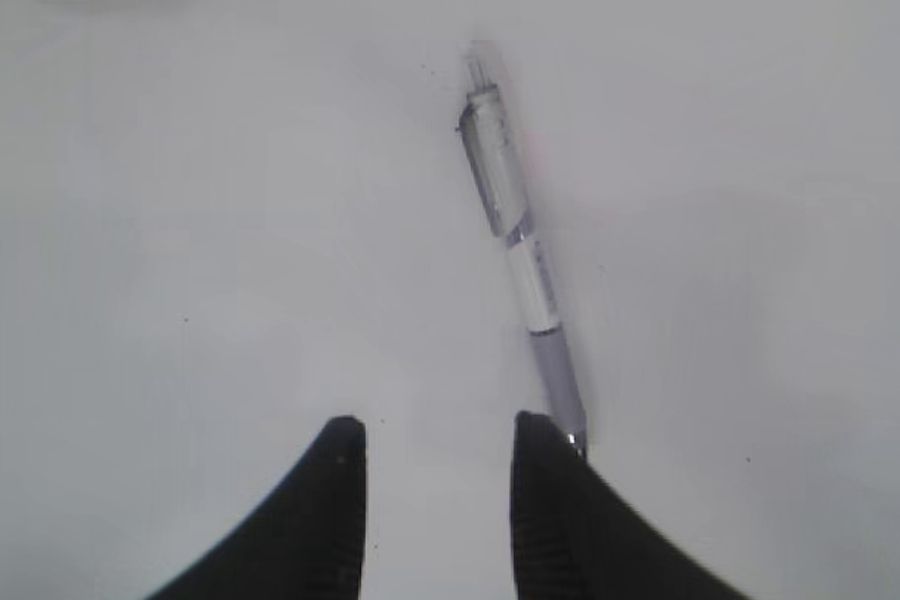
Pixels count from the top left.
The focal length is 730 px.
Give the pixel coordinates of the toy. I can't find the toy in this picture.
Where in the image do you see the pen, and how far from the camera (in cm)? 523,249, 24.2cm
